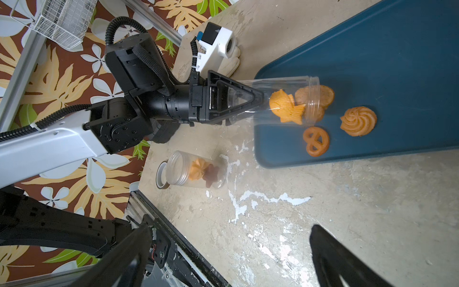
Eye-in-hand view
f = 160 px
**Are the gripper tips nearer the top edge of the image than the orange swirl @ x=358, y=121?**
No.

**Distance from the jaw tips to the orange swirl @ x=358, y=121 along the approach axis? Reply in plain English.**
15.4cm or so.

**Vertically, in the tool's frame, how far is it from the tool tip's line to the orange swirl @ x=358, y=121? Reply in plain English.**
Around 1.2cm up, I think.

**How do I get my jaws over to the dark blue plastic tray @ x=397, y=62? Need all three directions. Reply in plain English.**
About 23.2cm right, 8.2cm up and 18.5cm forward.

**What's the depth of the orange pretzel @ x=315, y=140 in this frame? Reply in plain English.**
The orange pretzel @ x=315, y=140 sits about 26.4cm away.

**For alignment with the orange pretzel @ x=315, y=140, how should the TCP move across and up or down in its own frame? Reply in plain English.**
The gripper should go 14.1cm right and 2.7cm down.

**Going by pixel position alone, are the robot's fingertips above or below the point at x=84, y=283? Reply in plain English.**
The robot's fingertips appear above the point at x=84, y=283 in the frame.

